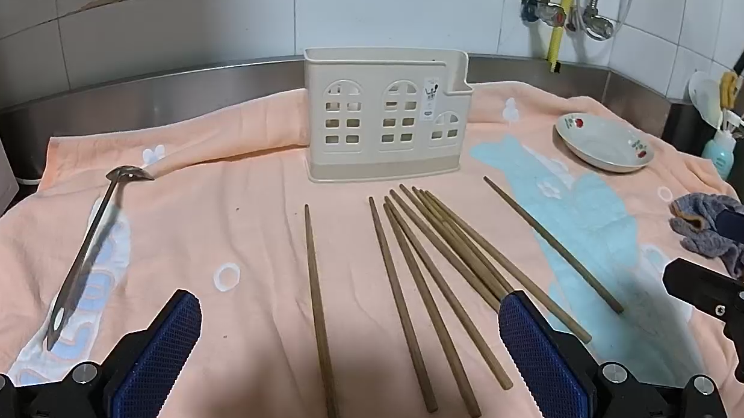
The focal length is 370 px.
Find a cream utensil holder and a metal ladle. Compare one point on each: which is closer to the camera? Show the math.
Cream utensil holder: at (386, 113), depth ≈ 39.1 cm
Metal ladle: at (87, 240), depth ≈ 29.4 cm
Compare the depths: 29.4 < 39.1
Answer: metal ladle
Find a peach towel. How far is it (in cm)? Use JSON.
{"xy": [250, 222], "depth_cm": 35.9}
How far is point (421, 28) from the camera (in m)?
0.50
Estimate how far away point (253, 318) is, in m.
0.26
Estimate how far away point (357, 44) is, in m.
0.49
